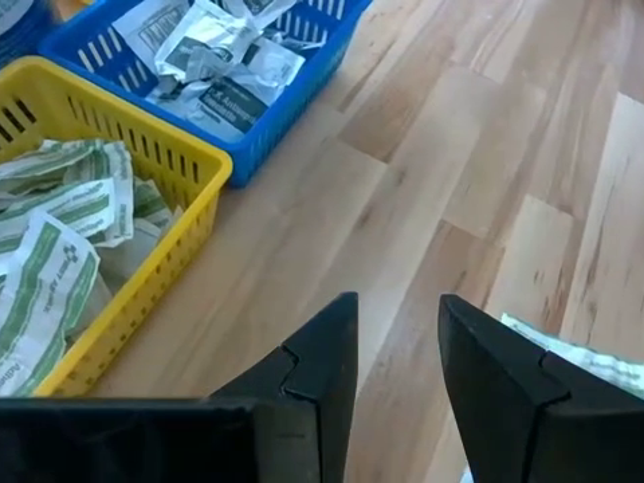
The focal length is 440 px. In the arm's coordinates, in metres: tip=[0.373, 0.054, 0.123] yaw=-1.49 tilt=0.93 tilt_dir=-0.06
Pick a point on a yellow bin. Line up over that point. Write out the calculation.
Yellow bin: at (34, 105)
Where the gripper would land: (339, 415)
Offset right in the picture ≈ -0.159 m
Offset up in the picture ≈ 0.124 m
Picture right, in the arm's axes = (cos(yaw), sin(yaw)) = (cos(-1.49), sin(-1.49)) = (0.081, -0.997)
Picture up, in the arm's axes = (-sin(yaw), cos(yaw)) = (0.997, 0.081)
Move = offset right × picture right + offset up × picture up = -0.159 × (0.081, -0.997) + 0.124 × (0.997, 0.081) = (0.111, 0.169) m
Goal = tip + move = (0.373, 0.054) + (0.111, 0.169) = (0.484, 0.223) m
Distance to move = √(0.111² + 0.169²) = 0.202 m
Already lined up (within 0.02 m)? 0.202 ≥ 0.02, so no
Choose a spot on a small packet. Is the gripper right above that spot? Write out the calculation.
Small packet: at (209, 31)
Where the gripper would land: (339, 415)
Offset right in the picture ≈ -0.088 m
Offset up in the picture ≈ 0.188 m
Picture right, in the arm's axes = (cos(yaw), sin(yaw)) = (cos(-1.49), sin(-1.49)) = (0.081, -0.997)
Picture up, in the arm's axes = (-sin(yaw), cos(yaw)) = (0.997, 0.081)
Move = offset right × picture right + offset up × picture up = -0.088 × (0.081, -0.997) + 0.188 × (0.997, 0.081) = (0.180, 0.103) m
Goal = tip + move = (0.373, 0.054) + (0.180, 0.103) = (0.553, 0.157) m
Distance to move = √(0.180² + 0.103²) = 0.207 m
Lined up (within 0.02 m)? 0.207 ≥ 0.02, so no
